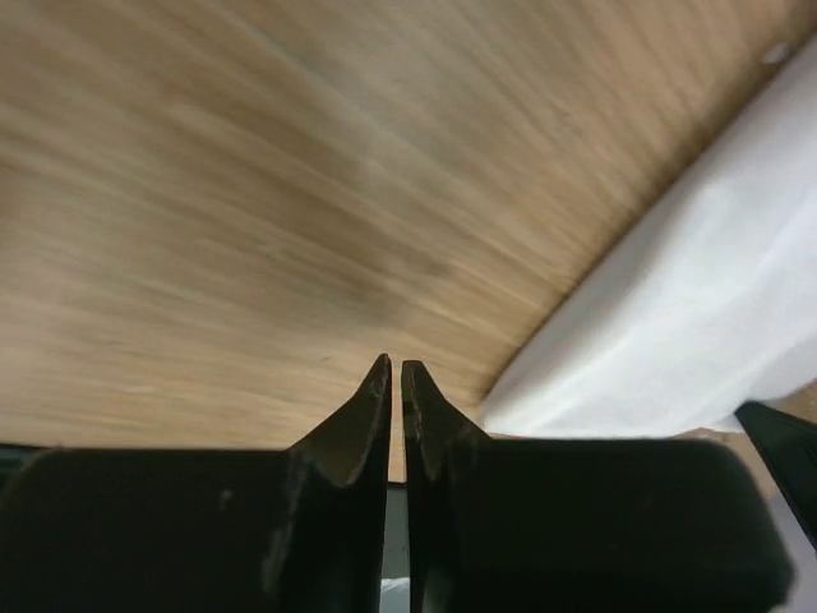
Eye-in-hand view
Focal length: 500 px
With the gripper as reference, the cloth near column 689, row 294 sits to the right.
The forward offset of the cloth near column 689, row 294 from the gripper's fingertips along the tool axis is 39 mm.
